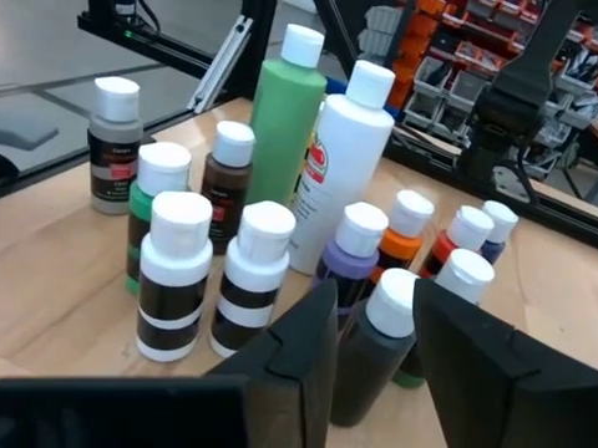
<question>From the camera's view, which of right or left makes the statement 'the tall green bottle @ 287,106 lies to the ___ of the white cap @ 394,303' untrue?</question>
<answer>right</answer>
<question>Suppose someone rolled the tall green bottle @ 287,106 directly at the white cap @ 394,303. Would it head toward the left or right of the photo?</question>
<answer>right</answer>
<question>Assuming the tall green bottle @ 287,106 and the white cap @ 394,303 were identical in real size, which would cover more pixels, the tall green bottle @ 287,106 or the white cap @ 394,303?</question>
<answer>the white cap</answer>
